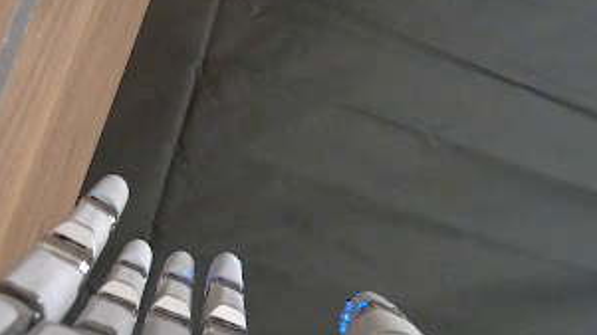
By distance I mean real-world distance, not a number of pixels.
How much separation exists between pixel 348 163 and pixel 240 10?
204mm

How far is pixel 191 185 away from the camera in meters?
0.492

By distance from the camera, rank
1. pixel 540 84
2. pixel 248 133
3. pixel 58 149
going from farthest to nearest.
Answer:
pixel 540 84, pixel 248 133, pixel 58 149

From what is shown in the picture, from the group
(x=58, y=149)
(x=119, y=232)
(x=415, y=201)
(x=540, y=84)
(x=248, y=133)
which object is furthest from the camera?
(x=540, y=84)

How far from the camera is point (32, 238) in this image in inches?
13.16

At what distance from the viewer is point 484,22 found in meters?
0.625

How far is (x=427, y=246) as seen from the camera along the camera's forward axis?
22.38 inches

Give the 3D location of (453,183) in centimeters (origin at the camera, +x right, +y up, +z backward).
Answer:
(17.4, -2.3, -58.7)

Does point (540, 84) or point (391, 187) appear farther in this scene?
point (540, 84)

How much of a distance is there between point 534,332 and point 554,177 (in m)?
0.175

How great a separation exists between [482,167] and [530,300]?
162mm

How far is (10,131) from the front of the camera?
24.6cm

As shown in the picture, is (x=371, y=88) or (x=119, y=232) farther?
(x=371, y=88)

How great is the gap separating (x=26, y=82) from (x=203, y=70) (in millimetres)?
276

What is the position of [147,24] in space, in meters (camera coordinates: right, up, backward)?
(-0.174, 0.150, -0.509)

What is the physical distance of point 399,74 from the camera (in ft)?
1.913

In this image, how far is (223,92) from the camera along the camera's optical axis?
0.518 metres

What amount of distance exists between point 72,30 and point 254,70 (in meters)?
0.251

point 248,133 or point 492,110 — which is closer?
point 248,133

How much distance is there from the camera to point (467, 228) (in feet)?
1.921

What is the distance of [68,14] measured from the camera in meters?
0.290

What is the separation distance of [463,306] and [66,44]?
1.669 ft

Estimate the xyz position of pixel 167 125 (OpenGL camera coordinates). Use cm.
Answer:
(-15.0, 4.4, -49.3)
